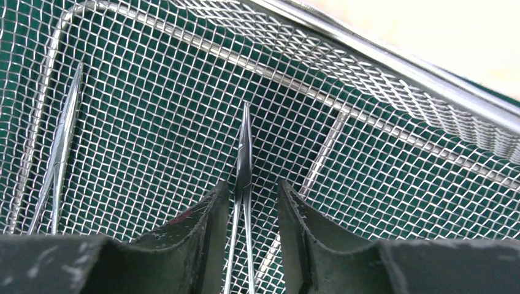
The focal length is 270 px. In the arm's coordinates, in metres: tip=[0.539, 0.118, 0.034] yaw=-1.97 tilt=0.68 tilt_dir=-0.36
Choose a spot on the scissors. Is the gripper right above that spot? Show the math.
Scissors: pixel (54, 174)
Spot straight below the gripper: (253, 184)
Error right in the image ≈ -0.112 m
Error up in the image ≈ 0.006 m
Image right, in the arm's axes = (cos(yaw), sin(yaw)) = (cos(-1.97), sin(-1.97)) = (-0.389, -0.921)
Image up, in the arm's axes = (-sin(yaw), cos(yaw)) = (0.921, -0.389)
Move = error right × image right + error up × image up = -0.112 × (-0.389, -0.921) + 0.006 × (0.921, -0.389) = (0.049, 0.101) m
New position = tip + move = (0.539, 0.118) + (0.049, 0.101) = (0.588, 0.219) m
Distance to move = √(0.049² + 0.101²) = 0.112 m
Lined up (within 0.02 m)? 0.112 ≥ 0.02, so no
